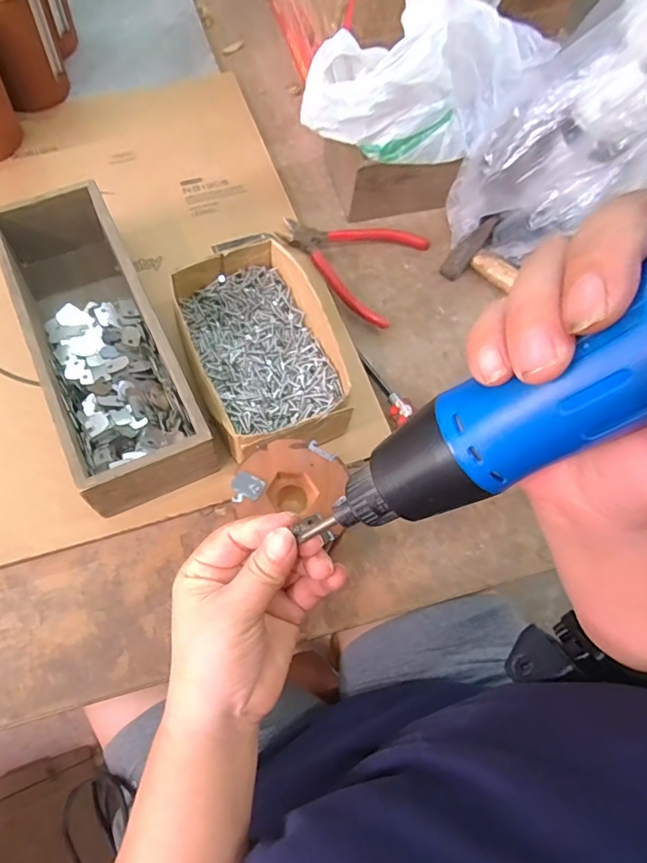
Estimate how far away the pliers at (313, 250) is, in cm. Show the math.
Edge pixels: (277, 234), (428, 247)
Physical span parallel to the image plane ~ 15.1 cm
Span in pixels = sqrt((428 - 277)**2 + (247 - 234)**2) = 152 px
Focal length ~ 510 px
Depth = focal length * physical span / span in pixels = 510 * 15.1 / 152 = 50.7 cm
